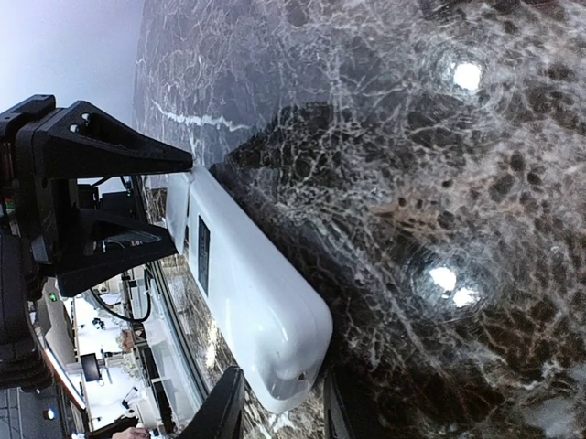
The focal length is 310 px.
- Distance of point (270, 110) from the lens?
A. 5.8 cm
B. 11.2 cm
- B.
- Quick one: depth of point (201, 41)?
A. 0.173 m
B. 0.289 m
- A.
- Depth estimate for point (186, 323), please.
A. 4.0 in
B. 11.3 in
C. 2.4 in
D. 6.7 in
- B.
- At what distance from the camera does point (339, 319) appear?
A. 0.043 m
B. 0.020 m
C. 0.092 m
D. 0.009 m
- C.
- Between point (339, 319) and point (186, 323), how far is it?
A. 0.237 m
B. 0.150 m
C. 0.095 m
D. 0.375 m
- A.
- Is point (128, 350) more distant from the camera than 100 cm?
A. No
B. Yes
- B.
